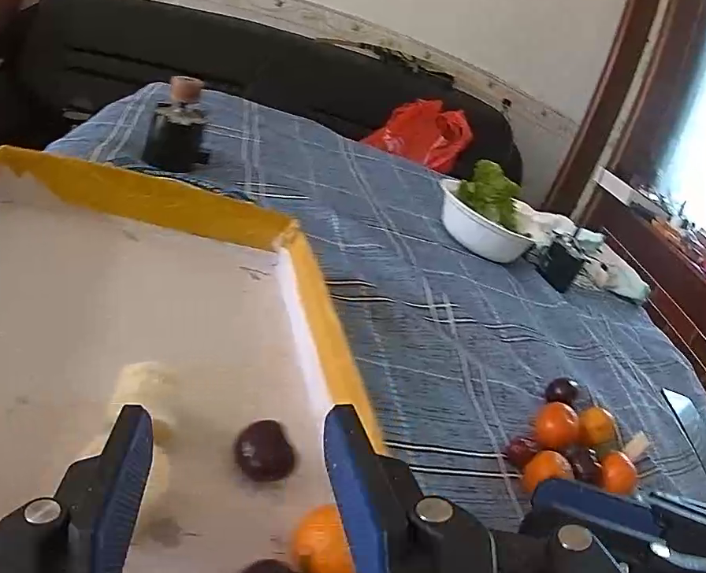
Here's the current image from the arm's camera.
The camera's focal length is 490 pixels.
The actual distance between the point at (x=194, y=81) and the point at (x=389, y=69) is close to 1361 mm.
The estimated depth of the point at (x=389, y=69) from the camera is 1647 mm.
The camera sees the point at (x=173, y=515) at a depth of 175 mm.
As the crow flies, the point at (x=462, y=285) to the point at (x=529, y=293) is 123 mm.
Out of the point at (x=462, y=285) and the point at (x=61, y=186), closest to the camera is the point at (x=61, y=186).
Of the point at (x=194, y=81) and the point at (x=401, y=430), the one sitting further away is the point at (x=194, y=81).
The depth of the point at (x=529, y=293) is 565 mm.
